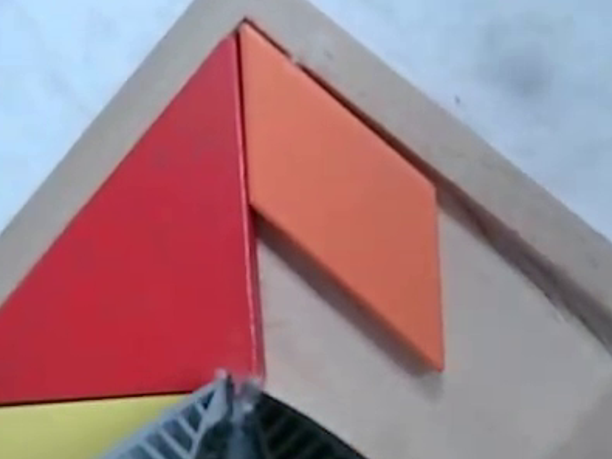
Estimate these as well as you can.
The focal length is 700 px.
Prompt: How far does the camera sit from the surface at (321, 262)?
Response: 12.3 centimeters

Prompt: Need depth of the orange parallelogram near (346, 193) from the camera.
Response: 12.3 centimeters

Prompt: How far does the camera sit from the yellow triangle near (61, 442)?
Response: 12.3 centimeters

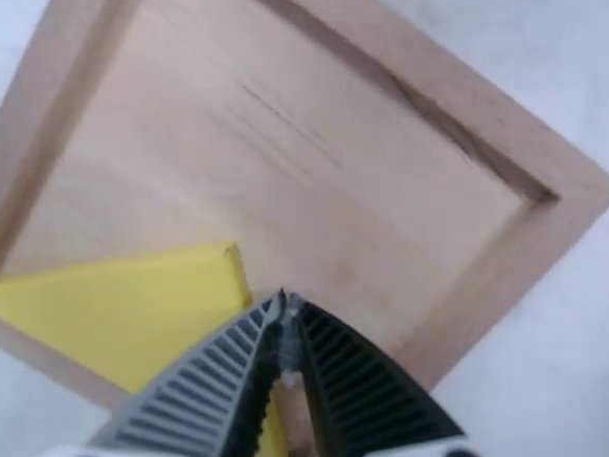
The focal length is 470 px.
Prompt: How far does the camera sit from the square wooden tray near (470, 161)?
Response: 10.5 centimeters

Prompt: Need depth of the yellow triangle near (115, 308) from the camera.
Response: 11.3 centimeters

Prompt: How far does the camera sit from the surface at (75, 259)?
Response: 11.8 centimeters

